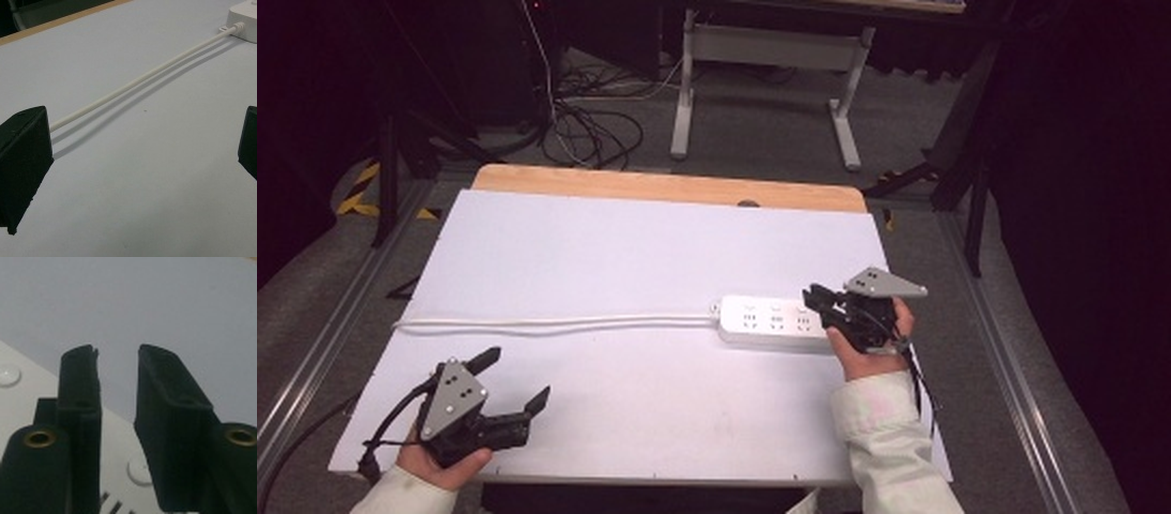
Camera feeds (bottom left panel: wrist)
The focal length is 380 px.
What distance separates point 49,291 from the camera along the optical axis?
0.285 metres

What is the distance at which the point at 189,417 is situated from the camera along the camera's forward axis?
7.7 centimetres

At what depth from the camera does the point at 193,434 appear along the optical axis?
0.078 metres

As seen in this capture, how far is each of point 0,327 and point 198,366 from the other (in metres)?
0.136

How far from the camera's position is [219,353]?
26.8 cm

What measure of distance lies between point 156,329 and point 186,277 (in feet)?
0.238

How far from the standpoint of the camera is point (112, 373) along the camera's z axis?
0.797 feet

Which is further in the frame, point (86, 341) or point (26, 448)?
point (86, 341)

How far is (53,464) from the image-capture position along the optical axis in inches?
2.53

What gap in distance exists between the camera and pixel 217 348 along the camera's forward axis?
10.64 inches

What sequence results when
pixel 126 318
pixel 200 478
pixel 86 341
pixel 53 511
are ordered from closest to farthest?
pixel 53 511, pixel 200 478, pixel 86 341, pixel 126 318

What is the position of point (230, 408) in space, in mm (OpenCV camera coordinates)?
(59, 13, 240)

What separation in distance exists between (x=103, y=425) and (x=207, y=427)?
0.351 feet

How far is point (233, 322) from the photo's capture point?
29.0 cm

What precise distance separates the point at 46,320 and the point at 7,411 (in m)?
0.105

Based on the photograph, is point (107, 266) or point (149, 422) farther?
point (107, 266)

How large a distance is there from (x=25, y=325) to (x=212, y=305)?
0.472 feet

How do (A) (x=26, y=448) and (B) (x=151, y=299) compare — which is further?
(B) (x=151, y=299)

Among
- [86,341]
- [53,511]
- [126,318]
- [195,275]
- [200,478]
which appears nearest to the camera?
[53,511]

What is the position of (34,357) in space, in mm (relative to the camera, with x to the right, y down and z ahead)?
(-61, -18, 241)

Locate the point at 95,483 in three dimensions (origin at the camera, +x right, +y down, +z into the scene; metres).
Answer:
(-0.007, 0.020, 0.080)

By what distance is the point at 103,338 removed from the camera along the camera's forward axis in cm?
26.1

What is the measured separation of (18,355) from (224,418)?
125 millimetres
